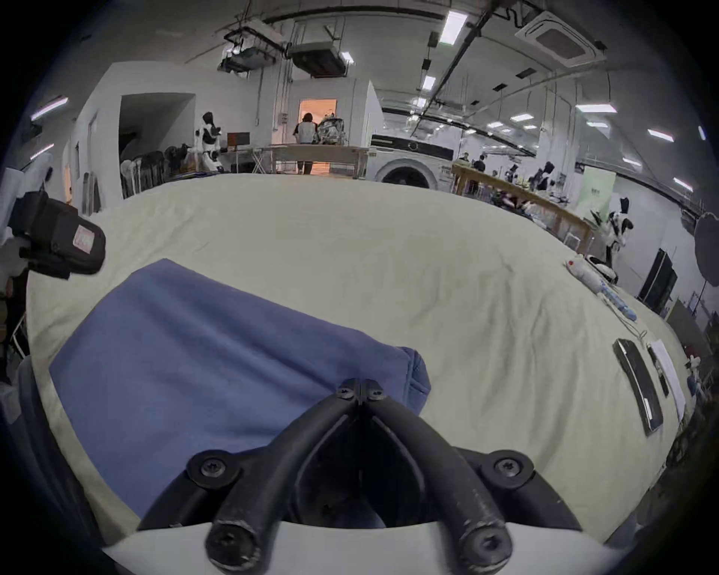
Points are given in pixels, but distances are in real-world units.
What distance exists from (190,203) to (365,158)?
124.2 cm

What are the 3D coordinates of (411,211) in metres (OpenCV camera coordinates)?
(0.125, -0.183, 0.480)

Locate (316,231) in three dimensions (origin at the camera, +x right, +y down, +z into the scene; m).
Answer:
(-0.065, -0.085, 0.312)

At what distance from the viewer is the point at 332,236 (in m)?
0.30

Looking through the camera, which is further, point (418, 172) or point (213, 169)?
point (213, 169)

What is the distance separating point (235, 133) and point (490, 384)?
6097 millimetres

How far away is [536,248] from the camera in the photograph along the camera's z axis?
0.42 m

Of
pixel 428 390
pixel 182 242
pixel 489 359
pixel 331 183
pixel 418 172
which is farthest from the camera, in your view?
pixel 418 172

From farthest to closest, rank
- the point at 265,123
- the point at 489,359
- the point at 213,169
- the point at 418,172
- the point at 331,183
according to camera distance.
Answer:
1. the point at 265,123
2. the point at 213,169
3. the point at 418,172
4. the point at 331,183
5. the point at 489,359

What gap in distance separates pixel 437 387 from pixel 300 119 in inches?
287.09

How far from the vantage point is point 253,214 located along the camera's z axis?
1.190 feet

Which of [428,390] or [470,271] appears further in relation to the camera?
[470,271]

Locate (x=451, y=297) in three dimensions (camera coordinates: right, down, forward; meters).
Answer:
(0.098, 0.011, 0.213)

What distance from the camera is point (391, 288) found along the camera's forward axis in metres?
0.22

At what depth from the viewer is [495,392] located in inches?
4.89

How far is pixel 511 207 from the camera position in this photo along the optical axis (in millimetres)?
4807

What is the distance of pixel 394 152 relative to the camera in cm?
124.3

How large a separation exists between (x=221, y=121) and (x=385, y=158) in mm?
5208

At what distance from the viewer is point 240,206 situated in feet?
1.33

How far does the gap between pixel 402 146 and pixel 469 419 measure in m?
1.53

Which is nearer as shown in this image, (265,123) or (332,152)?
(332,152)

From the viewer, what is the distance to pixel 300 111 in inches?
188.85

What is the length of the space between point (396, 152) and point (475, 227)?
110.0cm
